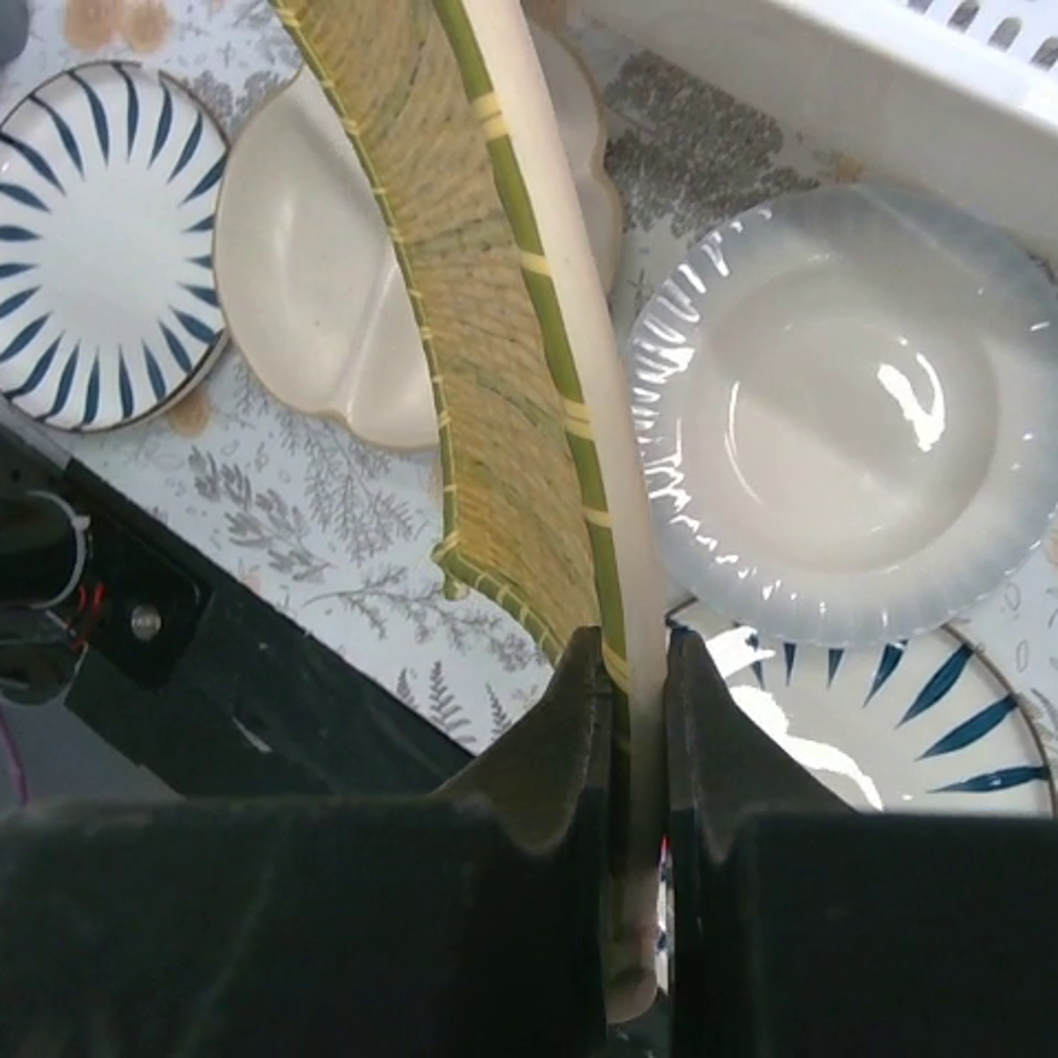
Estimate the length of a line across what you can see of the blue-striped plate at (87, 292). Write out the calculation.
Real span ≈ 20.1 cm
Edge pixels: (86, 429), (95, 65)
Span in the image = √((95 − 86)² + (429 − 65)²) = 364 px
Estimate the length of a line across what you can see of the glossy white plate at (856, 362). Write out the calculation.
Real span ≈ 17.8 cm
Edge pixels: (819, 191), (901, 635)
Span in the image = √((901 − 819)² + (635 − 191)²) = 452 px
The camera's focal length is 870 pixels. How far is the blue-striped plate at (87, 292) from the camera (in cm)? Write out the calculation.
Distance from the camera = focal length × real span ÷ span in the image = 870 × 20.1 ÷ 364 = 48.0 cm
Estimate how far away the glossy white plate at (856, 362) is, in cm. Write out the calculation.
Distance from the camera = focal length × real span ÷ span in the image = 870 × 17.8 ÷ 452 = 34.3 cm
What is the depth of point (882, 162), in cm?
33.3
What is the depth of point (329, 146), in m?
0.411
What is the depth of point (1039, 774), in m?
0.342
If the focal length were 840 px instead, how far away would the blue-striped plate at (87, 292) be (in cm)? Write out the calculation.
Distance from the camera = focal length × real span ÷ span in the image = 840 × 20.1 ÷ 364 = 46.4 cm
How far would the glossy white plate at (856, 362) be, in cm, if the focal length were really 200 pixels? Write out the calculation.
Distance from the camera = focal length × real span ÷ span in the image = 200 × 17.8 ÷ 452 = 7.9 cm
